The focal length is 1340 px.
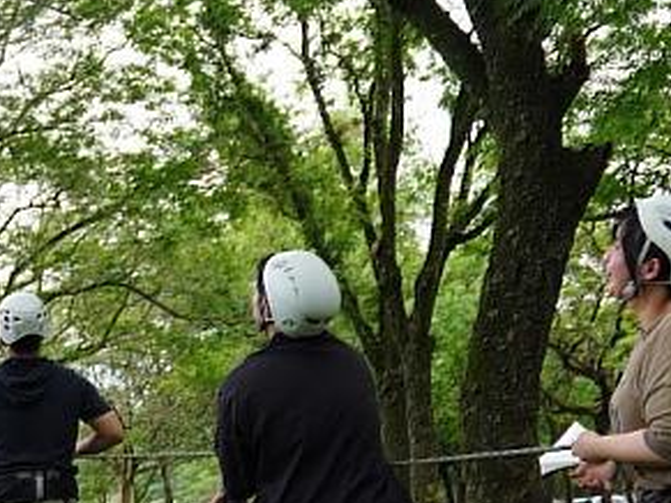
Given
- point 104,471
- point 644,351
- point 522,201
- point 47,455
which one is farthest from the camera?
point 104,471

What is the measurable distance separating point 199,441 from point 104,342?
45.4 ft

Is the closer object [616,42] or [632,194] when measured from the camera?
[616,42]

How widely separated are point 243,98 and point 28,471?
441 inches

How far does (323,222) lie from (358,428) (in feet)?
46.5

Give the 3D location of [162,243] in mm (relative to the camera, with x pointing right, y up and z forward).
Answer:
(-3180, 147, 24423)

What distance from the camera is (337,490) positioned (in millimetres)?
4227

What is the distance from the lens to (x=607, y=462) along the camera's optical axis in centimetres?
387

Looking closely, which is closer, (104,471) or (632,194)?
(632,194)

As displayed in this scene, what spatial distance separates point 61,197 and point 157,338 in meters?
4.88

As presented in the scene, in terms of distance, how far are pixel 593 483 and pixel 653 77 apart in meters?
7.11

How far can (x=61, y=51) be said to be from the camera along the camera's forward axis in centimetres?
2274

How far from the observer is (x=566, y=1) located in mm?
7224

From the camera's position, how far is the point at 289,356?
14.3ft

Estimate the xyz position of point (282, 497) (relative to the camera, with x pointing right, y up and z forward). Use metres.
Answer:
(-0.17, -0.77, 4.27)

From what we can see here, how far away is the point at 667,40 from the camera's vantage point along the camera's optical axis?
38.7 ft

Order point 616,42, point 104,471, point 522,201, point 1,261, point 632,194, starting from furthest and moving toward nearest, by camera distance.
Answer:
point 104,471 > point 1,261 > point 632,194 > point 616,42 > point 522,201

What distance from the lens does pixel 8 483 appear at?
241 inches

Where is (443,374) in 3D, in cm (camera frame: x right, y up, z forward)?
(267, -308, 3451)

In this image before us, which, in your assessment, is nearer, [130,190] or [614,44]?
[614,44]

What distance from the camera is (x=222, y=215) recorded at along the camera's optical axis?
22517 mm

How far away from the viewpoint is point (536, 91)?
808 cm

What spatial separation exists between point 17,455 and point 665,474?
3.29 metres
